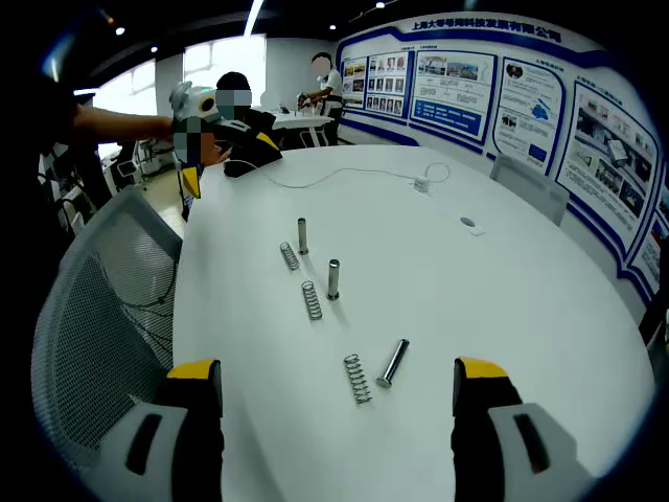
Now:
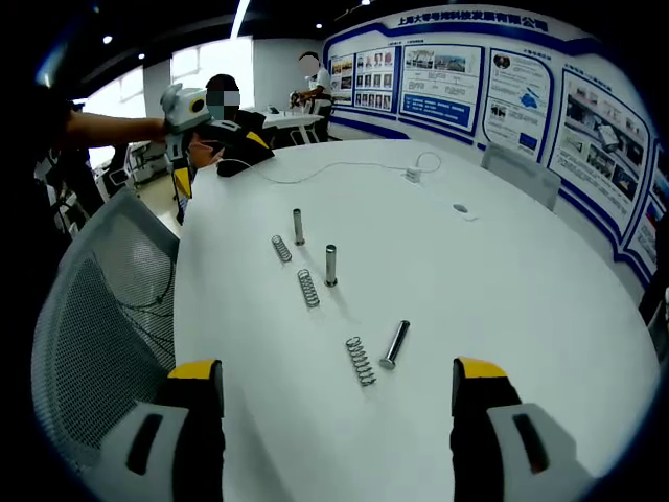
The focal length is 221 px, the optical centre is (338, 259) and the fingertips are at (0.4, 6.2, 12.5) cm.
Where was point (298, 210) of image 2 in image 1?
[303, 220]
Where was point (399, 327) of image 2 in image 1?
[398, 346]
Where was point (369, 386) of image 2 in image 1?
[365, 403]
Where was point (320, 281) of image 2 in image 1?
[322, 294]
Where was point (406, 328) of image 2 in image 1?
[405, 347]
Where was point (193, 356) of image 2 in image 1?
[193, 356]
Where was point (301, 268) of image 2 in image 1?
[306, 279]
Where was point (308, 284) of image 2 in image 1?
[312, 297]
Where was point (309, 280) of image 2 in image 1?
[313, 293]
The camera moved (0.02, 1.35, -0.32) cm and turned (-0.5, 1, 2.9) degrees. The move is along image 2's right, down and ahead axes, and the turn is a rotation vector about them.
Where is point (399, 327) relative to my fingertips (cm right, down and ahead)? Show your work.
In image 1: (398, 346)
Lens distortion: too large to triangulate
Depth ≈ 22.9 cm
Right of the camera ≈ 6.8 cm
Down from the camera ≈ 7.6 cm
From the fingertips = (right, down, depth) − fingertips = (6.8, 7.6, 22.9) − (0.4, 6.2, 12.5) = (6.4, 1.4, 10.4) cm
If I closed now, would that point be between the fingertips? no
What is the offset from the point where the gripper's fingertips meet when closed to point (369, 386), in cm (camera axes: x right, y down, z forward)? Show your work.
In image 1: (365, 403)
Lens distortion: too large to triangulate
Depth ≈ 18.5 cm
Right of the camera ≈ 3.0 cm
Down from the camera ≈ 12.2 cm
From the fingertips = (right, down, depth) − fingertips = (3.0, 12.2, 18.5) − (0.4, 6.2, 12.5) = (2.6, 6.0, 6.0) cm
If I closed now, would that point be between the fingertips? no
